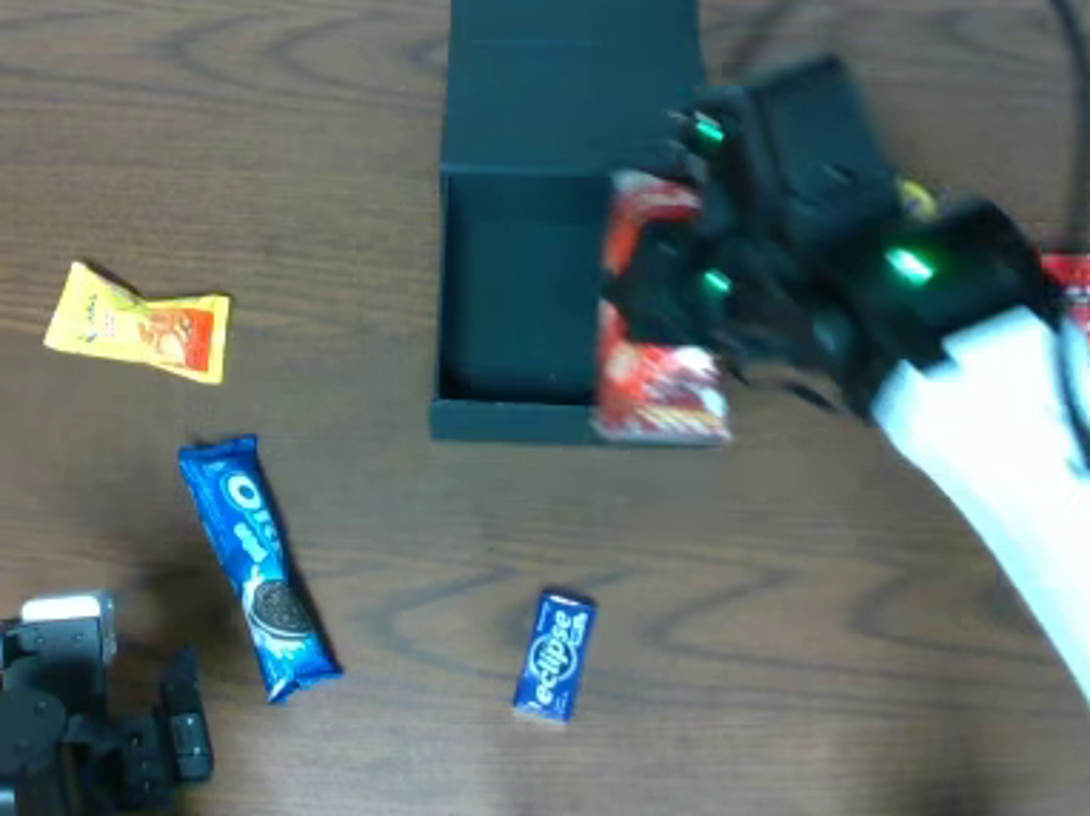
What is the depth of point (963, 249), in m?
0.476
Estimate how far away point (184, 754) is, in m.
0.734
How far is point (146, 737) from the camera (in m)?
0.702
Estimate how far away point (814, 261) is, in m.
0.487
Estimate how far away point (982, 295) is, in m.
0.467
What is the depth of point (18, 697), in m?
0.612
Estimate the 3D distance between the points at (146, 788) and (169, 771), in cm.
1.8
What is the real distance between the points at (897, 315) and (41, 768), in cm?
41.0
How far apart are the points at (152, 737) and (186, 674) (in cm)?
4.0
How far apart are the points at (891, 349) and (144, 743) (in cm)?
45.0
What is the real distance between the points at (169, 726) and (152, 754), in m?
0.021
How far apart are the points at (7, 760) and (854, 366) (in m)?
0.396
